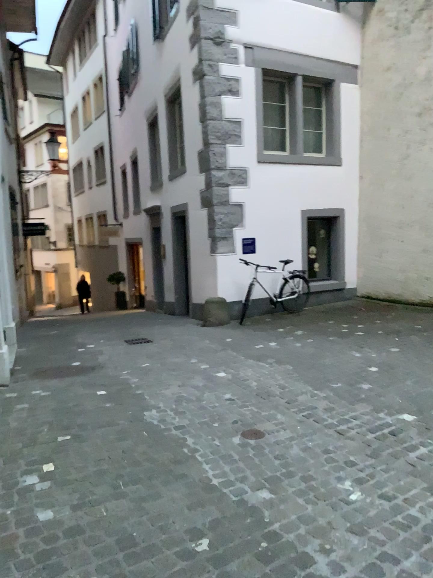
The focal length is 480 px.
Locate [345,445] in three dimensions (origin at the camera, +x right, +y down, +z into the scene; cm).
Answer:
(85, 106, 315)

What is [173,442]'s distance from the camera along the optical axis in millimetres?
3273

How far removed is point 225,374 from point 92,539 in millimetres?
2850

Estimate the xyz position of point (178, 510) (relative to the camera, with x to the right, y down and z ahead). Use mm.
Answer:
(-188, 1144, 2420)

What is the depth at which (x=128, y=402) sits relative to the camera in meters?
4.18

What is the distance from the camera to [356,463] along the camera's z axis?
289 centimetres

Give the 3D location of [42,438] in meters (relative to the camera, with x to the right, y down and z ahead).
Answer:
(-1.22, 1.09, 3.39)

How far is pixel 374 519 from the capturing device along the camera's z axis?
7.60ft

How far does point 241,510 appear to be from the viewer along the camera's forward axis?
7.91ft

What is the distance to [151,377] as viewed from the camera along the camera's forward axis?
499 cm

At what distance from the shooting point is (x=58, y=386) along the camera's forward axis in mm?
4746

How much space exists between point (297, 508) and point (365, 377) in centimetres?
236

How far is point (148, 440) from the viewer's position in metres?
3.32

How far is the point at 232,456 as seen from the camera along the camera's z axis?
304 centimetres

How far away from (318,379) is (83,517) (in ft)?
9.10
